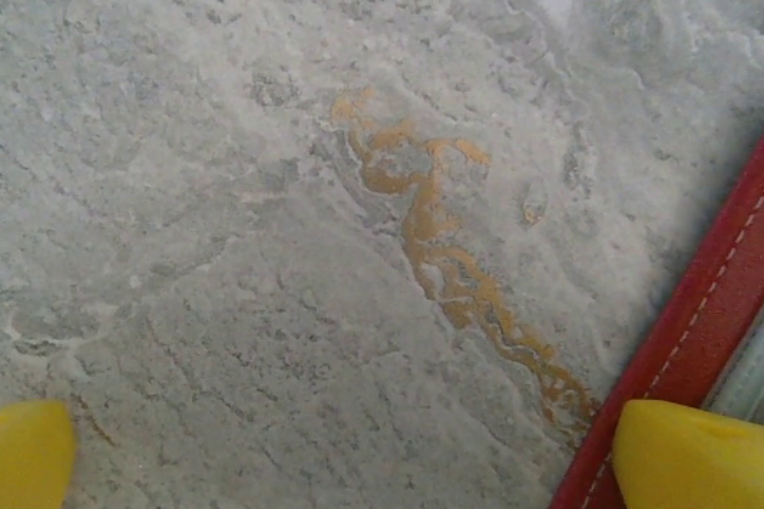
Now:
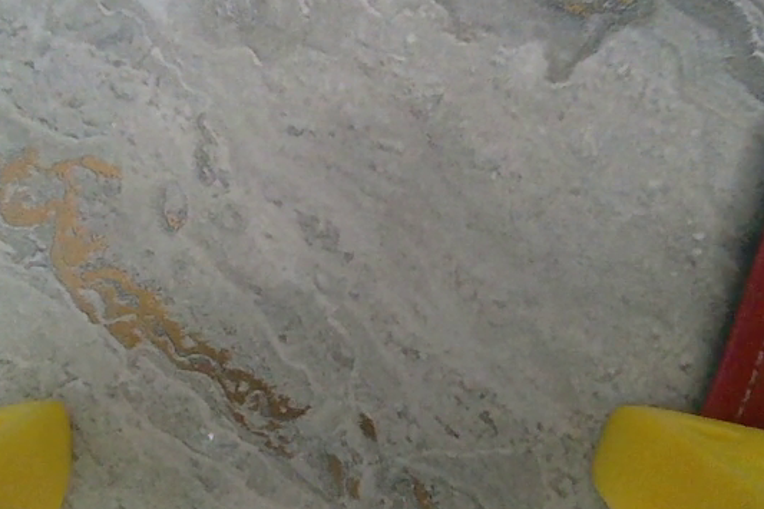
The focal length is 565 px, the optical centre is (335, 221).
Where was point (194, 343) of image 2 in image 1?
[522, 334]
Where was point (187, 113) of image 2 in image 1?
[565, 119]
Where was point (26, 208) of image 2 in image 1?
[389, 176]
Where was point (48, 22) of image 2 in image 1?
[452, 7]
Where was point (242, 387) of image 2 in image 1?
[558, 385]
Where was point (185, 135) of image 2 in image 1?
[559, 138]
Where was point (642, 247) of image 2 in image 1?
out of view
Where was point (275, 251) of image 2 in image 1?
[619, 261]
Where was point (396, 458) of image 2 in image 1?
hidden
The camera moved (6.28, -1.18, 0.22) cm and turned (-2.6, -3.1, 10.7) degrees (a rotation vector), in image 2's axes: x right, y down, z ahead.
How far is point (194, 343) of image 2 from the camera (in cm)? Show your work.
Same point in image 1: (522, 334)
Lens distortion: small
Without the rotation = (522, 334) rotated by (2.6, 3.1, -10.7) degrees = (571, 270)
Shift in x = 571 − 194 = 377 px
Pixels from centre = 571 − 335 = 236 px
Depth = (focal length × move right − pixels from centre × move ahead) / shift = (565 × 6.28 − 236 × 0.22) / 377 = (3548.2 − 51.92) / 377 = 3496.28 / 377 = 9.3 cm
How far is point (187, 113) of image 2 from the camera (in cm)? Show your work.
Same point in image 1: (565, 119)
Lens distortion: small
Without the rotation = (565, 119) rotated by (2.6, 3.1, -10.7) degrees = (578, 44)
Shift in x = 578 − 187 = 391 px
Pixels from centre = 578 − 335 = 243 px
Depth = (focal length × move right − pixels from centre × move ahead) / shift = (565 × 6.28 − 243 × 0.22) / 391 = (3548.2 − 53.46) / 391 = 3494.74 / 391 = 8.9 cm
